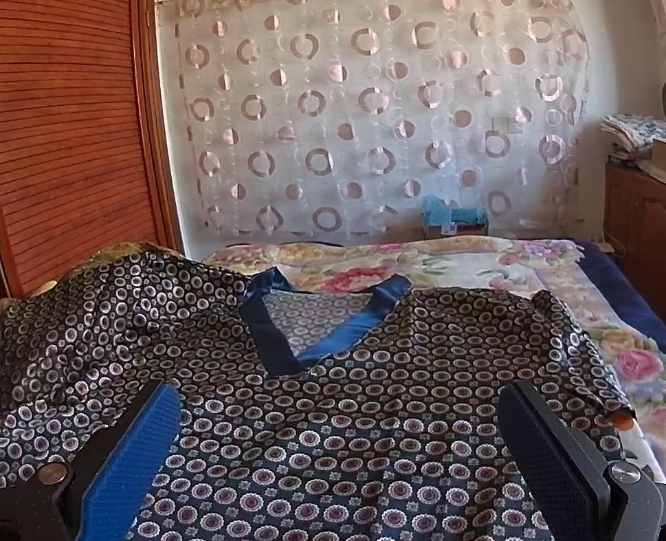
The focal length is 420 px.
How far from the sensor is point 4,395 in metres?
0.350

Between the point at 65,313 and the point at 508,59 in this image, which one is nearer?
the point at 65,313

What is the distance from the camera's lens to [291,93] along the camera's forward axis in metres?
2.084

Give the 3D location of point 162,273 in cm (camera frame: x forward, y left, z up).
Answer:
(55.4, 23.0, -0.4)

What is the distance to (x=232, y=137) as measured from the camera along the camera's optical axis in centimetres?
221.2

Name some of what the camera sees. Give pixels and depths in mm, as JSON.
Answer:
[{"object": "floral cover", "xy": [479, 260], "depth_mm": 1365}]

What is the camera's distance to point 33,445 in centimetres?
29.1

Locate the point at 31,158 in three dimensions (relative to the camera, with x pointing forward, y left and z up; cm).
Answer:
(87.9, 76.7, 28.6)

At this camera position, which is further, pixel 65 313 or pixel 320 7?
pixel 320 7

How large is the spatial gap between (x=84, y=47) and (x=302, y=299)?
1091mm

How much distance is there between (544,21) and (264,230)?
73.45 inches

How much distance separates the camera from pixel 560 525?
6.9 cm

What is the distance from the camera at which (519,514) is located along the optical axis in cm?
20.5

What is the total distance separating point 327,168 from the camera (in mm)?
2176

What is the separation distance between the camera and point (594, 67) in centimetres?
173.3

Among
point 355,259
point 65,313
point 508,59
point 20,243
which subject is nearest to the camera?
point 65,313

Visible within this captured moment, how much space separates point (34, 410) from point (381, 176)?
1.985m

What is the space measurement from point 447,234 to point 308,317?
1.619 m
